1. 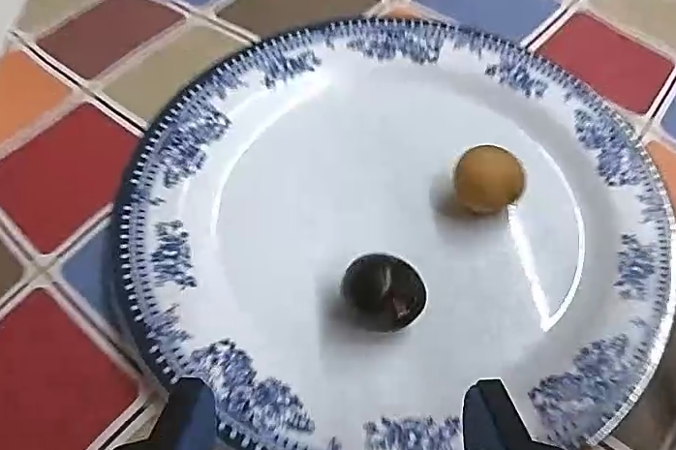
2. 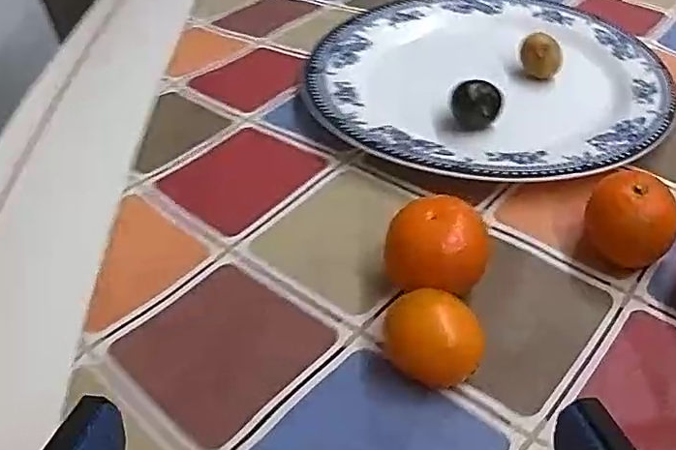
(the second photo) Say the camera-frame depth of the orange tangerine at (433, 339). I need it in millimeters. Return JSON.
{"value_mm": 187}
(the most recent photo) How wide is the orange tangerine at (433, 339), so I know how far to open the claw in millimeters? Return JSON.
{"value_mm": 35}
